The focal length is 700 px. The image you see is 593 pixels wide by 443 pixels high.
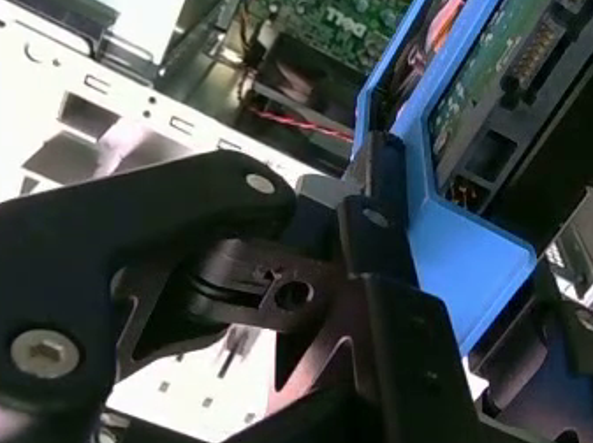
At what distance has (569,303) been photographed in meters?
0.13

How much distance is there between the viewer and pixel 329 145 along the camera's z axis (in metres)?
0.32

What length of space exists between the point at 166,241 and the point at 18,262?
0.063 feet

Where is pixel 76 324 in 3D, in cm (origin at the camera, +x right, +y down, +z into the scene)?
(-2.3, 1.1, 7.6)

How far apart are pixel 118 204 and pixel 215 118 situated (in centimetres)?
22.3

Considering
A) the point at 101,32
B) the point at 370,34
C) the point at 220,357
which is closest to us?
the point at 101,32

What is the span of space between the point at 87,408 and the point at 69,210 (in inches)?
1.18

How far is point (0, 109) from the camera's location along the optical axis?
51.5cm

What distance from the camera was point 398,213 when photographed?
0.12m

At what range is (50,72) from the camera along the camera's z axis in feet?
1.01

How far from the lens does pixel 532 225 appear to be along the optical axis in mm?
129

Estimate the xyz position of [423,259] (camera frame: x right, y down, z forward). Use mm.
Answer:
(23, 7, 127)

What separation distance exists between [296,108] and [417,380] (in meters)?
0.24

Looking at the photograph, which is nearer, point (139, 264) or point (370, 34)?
point (139, 264)

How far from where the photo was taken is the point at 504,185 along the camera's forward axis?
12.7 cm

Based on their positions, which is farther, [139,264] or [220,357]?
[220,357]

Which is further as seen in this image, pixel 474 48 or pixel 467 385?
pixel 474 48

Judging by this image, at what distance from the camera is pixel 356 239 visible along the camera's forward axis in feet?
0.36

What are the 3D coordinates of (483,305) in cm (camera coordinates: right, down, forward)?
(3.6, 1.6, 12.9)

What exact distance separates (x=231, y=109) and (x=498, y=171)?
0.24m

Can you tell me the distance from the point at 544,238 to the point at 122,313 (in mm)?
79

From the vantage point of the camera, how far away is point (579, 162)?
0.397 feet

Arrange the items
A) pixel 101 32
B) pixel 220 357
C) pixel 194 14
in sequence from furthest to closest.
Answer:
pixel 220 357 → pixel 194 14 → pixel 101 32
